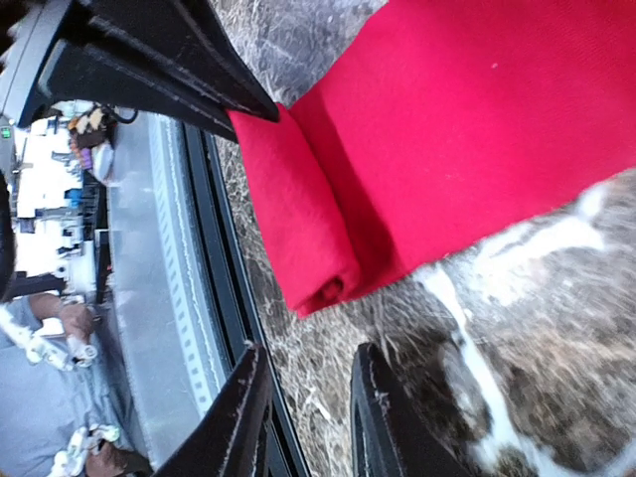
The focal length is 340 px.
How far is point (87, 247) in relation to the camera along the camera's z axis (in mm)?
789

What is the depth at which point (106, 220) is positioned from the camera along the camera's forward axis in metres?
0.68

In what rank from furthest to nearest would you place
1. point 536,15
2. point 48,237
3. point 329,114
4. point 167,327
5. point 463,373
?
point 48,237 → point 167,327 → point 329,114 → point 463,373 → point 536,15

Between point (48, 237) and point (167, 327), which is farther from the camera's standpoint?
point (48, 237)

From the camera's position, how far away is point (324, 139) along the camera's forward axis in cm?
11.4

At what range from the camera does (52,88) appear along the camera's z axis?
0.07 m

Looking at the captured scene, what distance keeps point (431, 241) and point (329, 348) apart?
0.06 meters

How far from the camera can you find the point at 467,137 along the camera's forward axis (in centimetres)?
7.6

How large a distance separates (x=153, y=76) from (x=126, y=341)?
1.765 feet

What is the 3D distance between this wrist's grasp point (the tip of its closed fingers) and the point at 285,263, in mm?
30

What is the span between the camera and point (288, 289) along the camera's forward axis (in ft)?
0.32

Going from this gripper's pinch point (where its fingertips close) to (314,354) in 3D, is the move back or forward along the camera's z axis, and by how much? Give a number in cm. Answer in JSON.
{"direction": "forward", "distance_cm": 4.9}

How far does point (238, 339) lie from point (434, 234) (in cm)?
12.9

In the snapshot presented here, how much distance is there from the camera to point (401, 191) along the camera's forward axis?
3.60 inches

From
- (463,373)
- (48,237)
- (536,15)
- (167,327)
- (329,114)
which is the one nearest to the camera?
(536,15)

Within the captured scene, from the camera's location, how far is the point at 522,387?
6.7cm

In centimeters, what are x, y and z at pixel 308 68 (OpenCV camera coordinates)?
(0.0, -7.0, 12.8)

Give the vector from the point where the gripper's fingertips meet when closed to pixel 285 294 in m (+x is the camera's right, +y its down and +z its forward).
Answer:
(-0.008, -0.014, 0.019)

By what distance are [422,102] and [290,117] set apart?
0.05 meters

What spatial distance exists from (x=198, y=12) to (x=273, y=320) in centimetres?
13.2

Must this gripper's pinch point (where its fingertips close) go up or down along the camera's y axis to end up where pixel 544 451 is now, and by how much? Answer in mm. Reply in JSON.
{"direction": "down", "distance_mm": 24}

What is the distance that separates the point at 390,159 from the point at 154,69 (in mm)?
75

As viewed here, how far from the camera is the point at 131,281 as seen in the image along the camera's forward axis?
0.41 meters

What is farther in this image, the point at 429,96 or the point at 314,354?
the point at 314,354

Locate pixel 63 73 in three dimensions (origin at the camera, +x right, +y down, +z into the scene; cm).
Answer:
(-7.1, -4.8, 7.3)

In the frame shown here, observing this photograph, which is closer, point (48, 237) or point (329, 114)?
point (329, 114)

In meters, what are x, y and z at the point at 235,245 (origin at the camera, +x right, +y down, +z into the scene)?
(-0.039, 0.004, 0.178)
